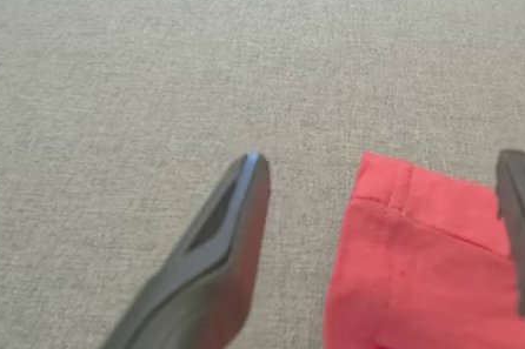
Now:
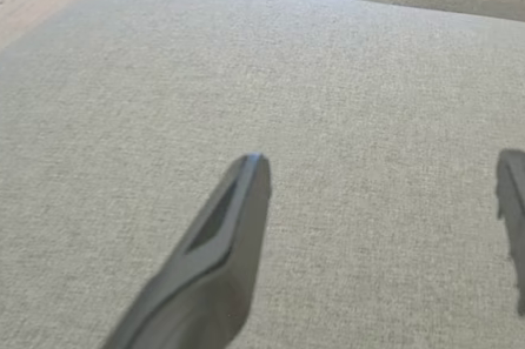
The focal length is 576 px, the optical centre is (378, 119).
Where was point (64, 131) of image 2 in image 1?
out of view
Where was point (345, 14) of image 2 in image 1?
out of view
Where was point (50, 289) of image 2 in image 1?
out of view
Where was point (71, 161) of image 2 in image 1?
out of view
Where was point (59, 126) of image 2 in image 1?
out of view
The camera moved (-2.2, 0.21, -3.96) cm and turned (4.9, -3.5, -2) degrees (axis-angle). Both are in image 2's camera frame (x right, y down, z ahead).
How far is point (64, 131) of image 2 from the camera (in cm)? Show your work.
In image 1: out of view, so can't triangulate
Depth ≈ 28.7 cm
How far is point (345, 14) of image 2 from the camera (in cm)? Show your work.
In image 1: out of view, so can't triangulate
Depth ≈ 43.6 cm
